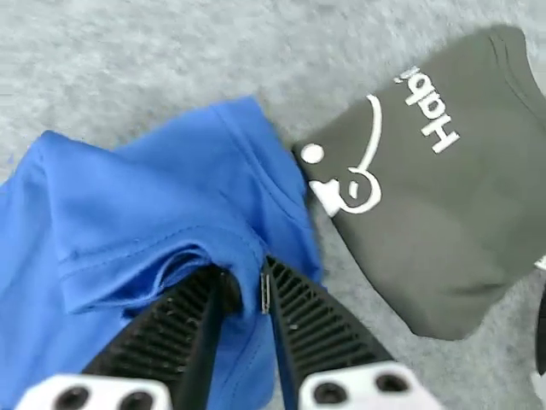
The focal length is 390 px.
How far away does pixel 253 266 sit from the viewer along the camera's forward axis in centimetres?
13.0

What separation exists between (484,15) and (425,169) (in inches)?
5.28

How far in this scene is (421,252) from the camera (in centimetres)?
21.8

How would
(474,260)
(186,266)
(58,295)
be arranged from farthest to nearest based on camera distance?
1. (474,260)
2. (58,295)
3. (186,266)

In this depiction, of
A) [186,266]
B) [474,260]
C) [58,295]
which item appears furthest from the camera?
[474,260]

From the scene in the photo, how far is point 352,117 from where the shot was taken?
229mm

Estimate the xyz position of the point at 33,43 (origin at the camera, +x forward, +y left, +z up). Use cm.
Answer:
(22.0, 13.0, 8.8)

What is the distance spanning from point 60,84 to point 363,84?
182 mm

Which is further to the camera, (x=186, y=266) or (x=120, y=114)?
(x=120, y=114)

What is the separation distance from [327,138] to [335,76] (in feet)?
0.169

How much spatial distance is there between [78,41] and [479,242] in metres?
0.256

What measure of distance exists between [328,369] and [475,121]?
211 millimetres

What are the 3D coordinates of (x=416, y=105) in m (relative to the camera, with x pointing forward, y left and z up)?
(0.233, -0.092, 0.056)

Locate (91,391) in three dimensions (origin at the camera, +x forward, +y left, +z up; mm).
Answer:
(71, 31, -35)

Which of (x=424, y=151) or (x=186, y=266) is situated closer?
(x=186, y=266)

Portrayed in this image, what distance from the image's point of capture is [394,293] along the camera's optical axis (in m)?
0.219

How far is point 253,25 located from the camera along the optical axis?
24.7 centimetres

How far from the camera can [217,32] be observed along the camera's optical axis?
9.52 inches

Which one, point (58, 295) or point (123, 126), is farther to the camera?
point (123, 126)

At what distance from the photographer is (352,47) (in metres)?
0.254

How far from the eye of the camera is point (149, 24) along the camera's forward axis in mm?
235

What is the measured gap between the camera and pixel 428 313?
0.215 m
